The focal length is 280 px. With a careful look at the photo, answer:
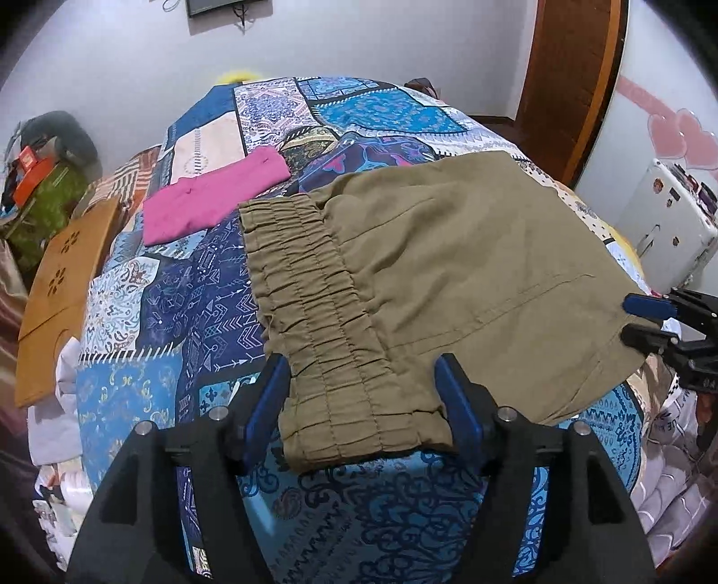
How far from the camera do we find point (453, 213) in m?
0.180

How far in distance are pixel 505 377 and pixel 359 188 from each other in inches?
6.72

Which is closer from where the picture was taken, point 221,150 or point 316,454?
point 316,454

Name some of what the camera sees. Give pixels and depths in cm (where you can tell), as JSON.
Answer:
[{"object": "white appliance", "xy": [664, 224]}, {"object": "patterned bedspread", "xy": [179, 314], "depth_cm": 23.1}, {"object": "wooden board", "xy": [63, 288]}, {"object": "folded pink garment", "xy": [216, 198], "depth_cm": 37.4}]

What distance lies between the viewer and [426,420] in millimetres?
103

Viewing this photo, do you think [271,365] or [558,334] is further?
[558,334]

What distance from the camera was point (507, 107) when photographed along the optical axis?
177.0 cm

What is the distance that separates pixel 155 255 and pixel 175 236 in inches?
2.34

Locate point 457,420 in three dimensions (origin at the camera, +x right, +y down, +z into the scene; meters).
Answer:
(0.032, 0.043, 0.079)

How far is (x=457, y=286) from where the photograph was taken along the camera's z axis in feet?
0.473

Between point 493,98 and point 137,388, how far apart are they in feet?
8.440

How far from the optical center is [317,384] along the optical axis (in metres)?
0.111

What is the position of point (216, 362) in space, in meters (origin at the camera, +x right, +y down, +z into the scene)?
(-0.087, 0.044, 0.146)

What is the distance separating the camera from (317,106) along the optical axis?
0.538 m

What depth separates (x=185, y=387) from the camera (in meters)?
0.157

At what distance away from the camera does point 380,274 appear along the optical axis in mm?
142

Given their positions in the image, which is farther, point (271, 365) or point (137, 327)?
point (137, 327)

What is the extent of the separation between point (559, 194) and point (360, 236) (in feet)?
1.280
